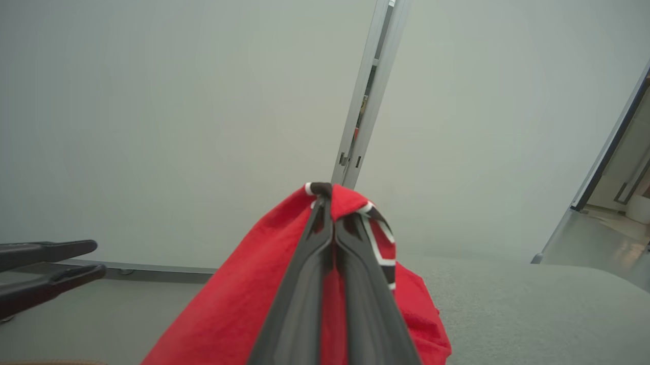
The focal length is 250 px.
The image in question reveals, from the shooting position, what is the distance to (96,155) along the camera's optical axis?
574 millimetres

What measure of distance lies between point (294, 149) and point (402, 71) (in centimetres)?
35.6

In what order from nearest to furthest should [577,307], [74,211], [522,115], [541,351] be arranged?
[541,351] < [577,307] < [74,211] < [522,115]

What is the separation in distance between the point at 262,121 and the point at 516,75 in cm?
75.4

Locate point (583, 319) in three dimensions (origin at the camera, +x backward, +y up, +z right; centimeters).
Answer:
(-45.3, -26.3, 49.7)

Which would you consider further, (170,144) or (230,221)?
(230,221)

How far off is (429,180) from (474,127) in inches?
8.27

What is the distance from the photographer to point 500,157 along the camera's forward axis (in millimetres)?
832

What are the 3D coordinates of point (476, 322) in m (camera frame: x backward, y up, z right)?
(-0.387, -0.221, 0.239)

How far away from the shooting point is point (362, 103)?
0.681 metres

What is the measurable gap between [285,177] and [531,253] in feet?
3.652

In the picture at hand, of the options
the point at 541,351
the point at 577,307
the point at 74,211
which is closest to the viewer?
the point at 541,351

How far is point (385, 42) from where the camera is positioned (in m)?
0.622

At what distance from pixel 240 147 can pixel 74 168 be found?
0.392 metres

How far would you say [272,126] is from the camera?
0.642 metres

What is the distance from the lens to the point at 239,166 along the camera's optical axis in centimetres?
66.1

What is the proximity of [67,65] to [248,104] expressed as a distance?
0.377m

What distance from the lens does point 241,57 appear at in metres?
0.566

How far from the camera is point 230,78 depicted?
0.579 m

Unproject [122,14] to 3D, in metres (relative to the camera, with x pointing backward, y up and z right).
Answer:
(-0.482, 0.342, -0.410)

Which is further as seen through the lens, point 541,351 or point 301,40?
point 301,40

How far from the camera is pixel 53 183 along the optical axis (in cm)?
57.3
